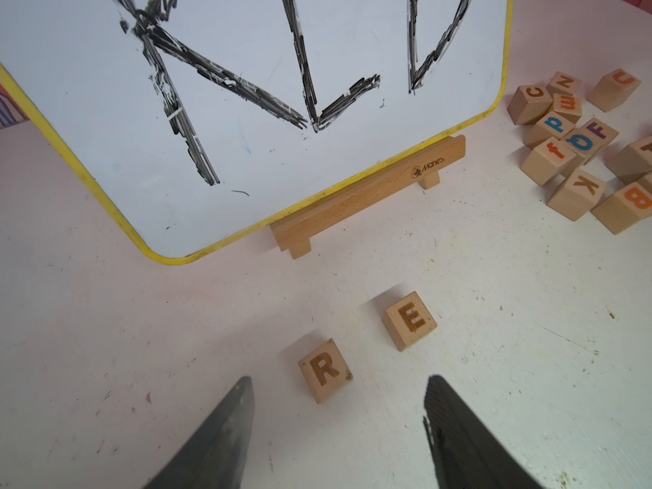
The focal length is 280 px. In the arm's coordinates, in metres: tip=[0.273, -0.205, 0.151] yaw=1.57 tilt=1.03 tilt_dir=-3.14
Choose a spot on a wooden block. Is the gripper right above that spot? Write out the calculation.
Wooden block: pixel (322, 366)
Spot straight below the gripper: (342, 408)
Offset right in the picture ≈ -0.013 m
Offset up in the picture ≈ 0.023 m
Picture right, in the arm's axes = (cos(yaw), sin(yaw)) = (cos(1.57), sin(1.57)) = (0.001, 1.000)
Picture up, in the arm's axes = (-sin(yaw), cos(yaw)) = (-1.000, 0.001)
Move = offset right × picture right + offset up × picture up = -0.013 × (0.001, 1.000) + 0.023 × (-1.000, 0.001) = (-0.023, -0.013) m
New position = tip + move = (0.273, -0.205) + (-0.023, -0.013) = (0.250, -0.218) m
Distance to move = √((-0.023)² + (-0.013)²) = 0.026 m
Lined up (within 0.02 m)? 0.026 ≥ 0.02, so no
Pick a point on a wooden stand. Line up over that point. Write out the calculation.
Wooden stand: pixel (325, 213)
Spot straight below the gripper: (342, 408)
Offset right in the picture ≈ -0.011 m
Offset up in the picture ≈ 0.126 m
Picture right, in the arm's axes = (cos(yaw), sin(yaw)) = (cos(1.57), sin(1.57)) = (0.001, 1.000)
Picture up, in the arm's axes = (-sin(yaw), cos(yaw)) = (-1.000, 0.001)
Move = offset right × picture right + offset up × picture up = -0.011 × (0.001, 1.000) + 0.126 × (-1.000, 0.001) = (-0.126, -0.011) m
New position = tip + move = (0.273, -0.205) + (-0.126, -0.011) = (0.147, -0.216) m
Distance to move = √((-0.126)² + (-0.011)²) = 0.126 m
Lined up before the move (within 0.02 m)? 0.126 ≥ 0.02, so no
